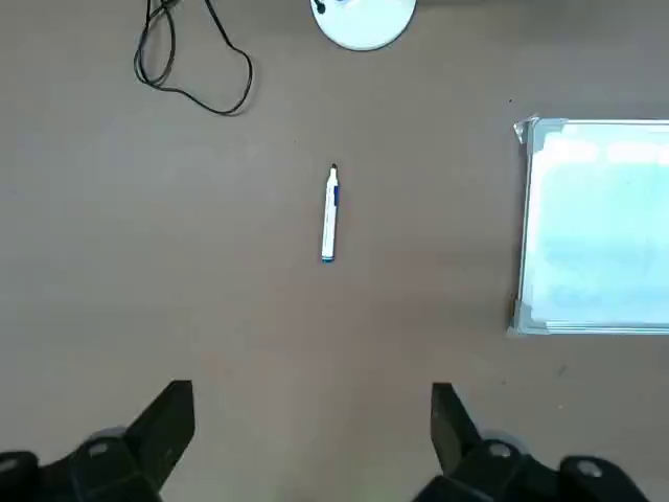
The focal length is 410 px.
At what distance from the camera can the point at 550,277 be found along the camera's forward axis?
22.24 inches

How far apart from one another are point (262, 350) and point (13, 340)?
38.6cm

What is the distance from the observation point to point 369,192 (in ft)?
1.865

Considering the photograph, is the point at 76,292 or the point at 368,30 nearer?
the point at 368,30

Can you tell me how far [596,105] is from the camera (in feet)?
1.776

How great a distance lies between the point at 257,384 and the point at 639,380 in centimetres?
56.3

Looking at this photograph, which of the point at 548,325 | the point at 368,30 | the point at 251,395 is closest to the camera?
the point at 368,30

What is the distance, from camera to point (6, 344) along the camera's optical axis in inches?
24.27

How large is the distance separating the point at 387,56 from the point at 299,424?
0.544m

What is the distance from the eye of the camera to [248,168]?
570mm

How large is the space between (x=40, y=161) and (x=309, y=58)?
0.414 m

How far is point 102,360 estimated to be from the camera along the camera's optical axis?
0.615 meters

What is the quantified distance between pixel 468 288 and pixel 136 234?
48.7cm

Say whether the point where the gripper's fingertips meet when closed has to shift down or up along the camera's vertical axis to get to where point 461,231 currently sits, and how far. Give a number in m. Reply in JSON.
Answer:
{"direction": "up", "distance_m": 0.086}

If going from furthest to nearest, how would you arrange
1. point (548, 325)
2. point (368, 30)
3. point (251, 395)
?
point (251, 395) > point (548, 325) > point (368, 30)

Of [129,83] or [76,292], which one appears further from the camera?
[76,292]

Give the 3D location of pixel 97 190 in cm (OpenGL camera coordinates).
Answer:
(-34.5, 9.5, -58.2)

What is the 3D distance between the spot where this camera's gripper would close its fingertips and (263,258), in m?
0.443

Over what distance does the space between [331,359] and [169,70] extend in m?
0.468

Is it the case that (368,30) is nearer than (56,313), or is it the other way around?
(368,30)

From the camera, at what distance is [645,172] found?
542 millimetres

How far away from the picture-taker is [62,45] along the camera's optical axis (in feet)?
1.826

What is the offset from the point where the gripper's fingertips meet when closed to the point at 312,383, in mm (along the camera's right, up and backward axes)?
(-28, -139, -451)

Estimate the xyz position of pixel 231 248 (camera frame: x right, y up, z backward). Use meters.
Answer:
(-0.151, 0.012, -0.586)

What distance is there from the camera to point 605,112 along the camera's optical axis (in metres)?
0.542

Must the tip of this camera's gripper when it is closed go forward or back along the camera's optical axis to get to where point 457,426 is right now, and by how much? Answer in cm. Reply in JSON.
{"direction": "back", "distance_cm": 4.8}

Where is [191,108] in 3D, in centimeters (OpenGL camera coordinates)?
(-20.1, 20.7, -56.2)
